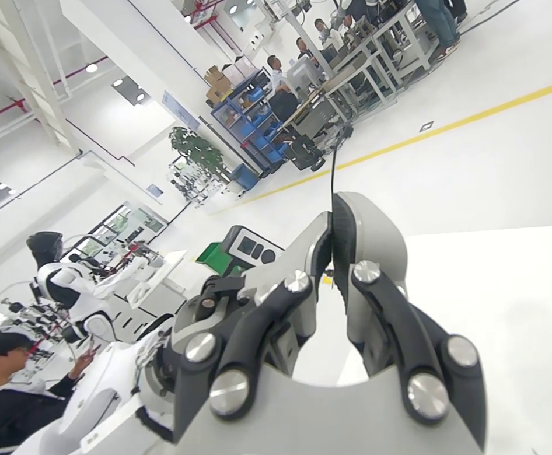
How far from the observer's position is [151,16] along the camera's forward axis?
4.64 meters

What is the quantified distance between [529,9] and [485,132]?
2091mm

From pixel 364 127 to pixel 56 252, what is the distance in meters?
3.41

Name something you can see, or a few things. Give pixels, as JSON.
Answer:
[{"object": "tie", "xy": [333, 186]}]

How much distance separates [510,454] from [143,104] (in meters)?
8.09

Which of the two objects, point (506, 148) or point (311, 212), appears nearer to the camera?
point (506, 148)

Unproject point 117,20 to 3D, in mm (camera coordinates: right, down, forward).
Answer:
(-2385, -3273, 4487)

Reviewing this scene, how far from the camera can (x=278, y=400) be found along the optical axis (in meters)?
0.07

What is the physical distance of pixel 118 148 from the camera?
681.7 cm

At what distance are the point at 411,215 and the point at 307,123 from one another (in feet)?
9.32

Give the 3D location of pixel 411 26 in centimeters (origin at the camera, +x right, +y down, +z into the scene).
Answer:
(170.0, -254.8, 282.3)

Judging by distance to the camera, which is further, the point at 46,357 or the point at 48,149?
the point at 48,149

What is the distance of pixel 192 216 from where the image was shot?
671.7 centimetres

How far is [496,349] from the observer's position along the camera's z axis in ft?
0.95

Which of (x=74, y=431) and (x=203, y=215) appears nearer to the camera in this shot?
(x=74, y=431)

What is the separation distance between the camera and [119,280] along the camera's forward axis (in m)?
2.46

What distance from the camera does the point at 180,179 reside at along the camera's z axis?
6647mm

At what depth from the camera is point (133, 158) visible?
675.0 centimetres
